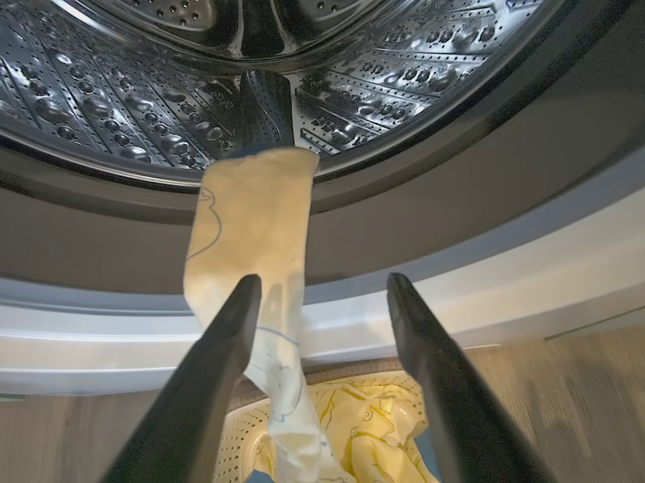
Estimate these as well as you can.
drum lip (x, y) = <98, 168>
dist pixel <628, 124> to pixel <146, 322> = 256mm
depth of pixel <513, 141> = 147mm
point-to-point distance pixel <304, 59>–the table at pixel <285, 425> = not in frame
